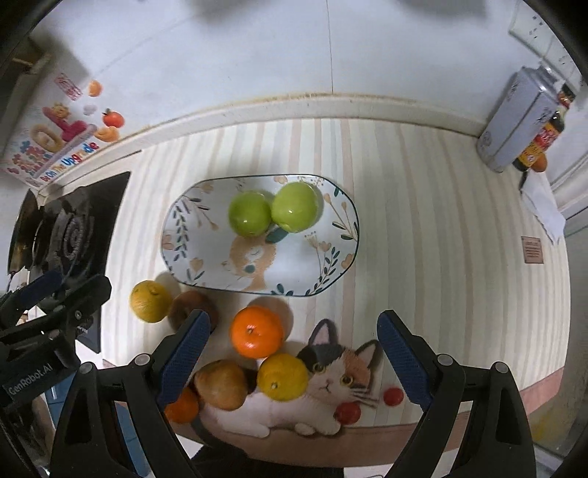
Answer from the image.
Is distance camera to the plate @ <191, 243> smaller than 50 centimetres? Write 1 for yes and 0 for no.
1

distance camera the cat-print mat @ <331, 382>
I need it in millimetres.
247 millimetres.

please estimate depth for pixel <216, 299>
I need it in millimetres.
296 millimetres.

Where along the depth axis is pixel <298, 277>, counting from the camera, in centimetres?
27.5 centimetres.

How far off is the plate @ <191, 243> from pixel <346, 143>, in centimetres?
28.4 centimetres.

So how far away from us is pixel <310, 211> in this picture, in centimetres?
25.7 centimetres.

